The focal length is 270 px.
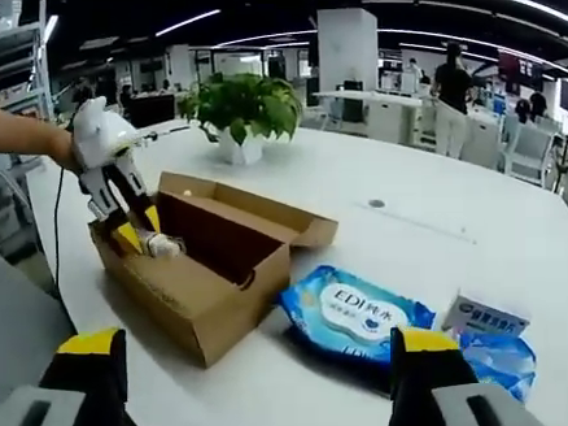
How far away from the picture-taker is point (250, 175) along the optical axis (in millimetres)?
761

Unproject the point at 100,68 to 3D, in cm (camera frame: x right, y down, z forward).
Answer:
(-413.1, -337.7, 459.1)

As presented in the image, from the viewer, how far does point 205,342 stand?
24.5 cm

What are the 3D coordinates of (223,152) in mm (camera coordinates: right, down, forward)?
(-194, -197, 861)

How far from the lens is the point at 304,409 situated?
225 mm

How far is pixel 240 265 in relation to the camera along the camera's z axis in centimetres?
38.9

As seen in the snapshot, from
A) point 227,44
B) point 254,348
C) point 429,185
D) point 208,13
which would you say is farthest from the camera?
point 227,44

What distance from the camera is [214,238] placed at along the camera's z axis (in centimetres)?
40.8

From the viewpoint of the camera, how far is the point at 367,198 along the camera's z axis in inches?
24.85

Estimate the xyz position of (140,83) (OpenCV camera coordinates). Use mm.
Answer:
(-3263, -3032, 5211)

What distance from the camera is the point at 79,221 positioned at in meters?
0.554

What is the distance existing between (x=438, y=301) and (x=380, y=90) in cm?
541.6

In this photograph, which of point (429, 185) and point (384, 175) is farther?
point (384, 175)

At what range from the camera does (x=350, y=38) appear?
465.2cm

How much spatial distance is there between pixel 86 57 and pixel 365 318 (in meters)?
7.106

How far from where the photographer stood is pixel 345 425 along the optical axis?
20.6 centimetres

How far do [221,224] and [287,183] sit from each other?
1.146 ft

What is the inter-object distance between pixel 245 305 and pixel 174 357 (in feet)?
0.369

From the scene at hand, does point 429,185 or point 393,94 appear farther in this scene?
point 393,94

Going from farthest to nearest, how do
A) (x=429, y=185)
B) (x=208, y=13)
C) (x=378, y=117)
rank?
1. (x=208, y=13)
2. (x=378, y=117)
3. (x=429, y=185)

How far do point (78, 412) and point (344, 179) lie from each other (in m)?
0.733

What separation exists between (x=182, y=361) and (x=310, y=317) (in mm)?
159

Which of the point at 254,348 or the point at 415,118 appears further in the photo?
the point at 415,118
